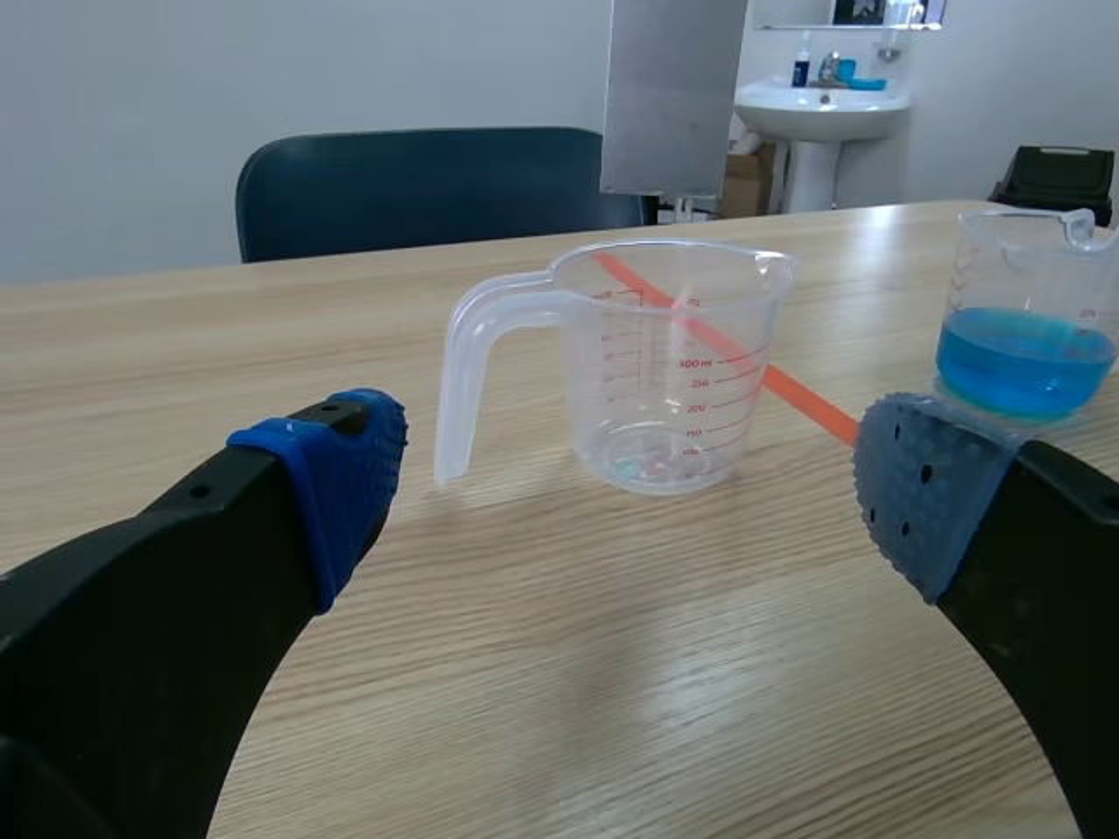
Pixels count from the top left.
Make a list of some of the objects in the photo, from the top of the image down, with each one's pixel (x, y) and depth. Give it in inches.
soap bottle: [803, 58], 98.3 in
metal faucet: [829, 67], 98.3 in
white pedestal sink: [815, 123], 94.3 in
cardboard box: [749, 179], 104.2 in
black plastic bin: [1055, 179], 91.5 in
dark blue chair: [308, 196], 26.8 in
clear plastic measuring cup: [1030, 325], 12.7 in
clear plastic measuring cup: [667, 343], 9.6 in
blue liquid: [1007, 360], 13.1 in
red tape strip: [826, 415], 13.9 in

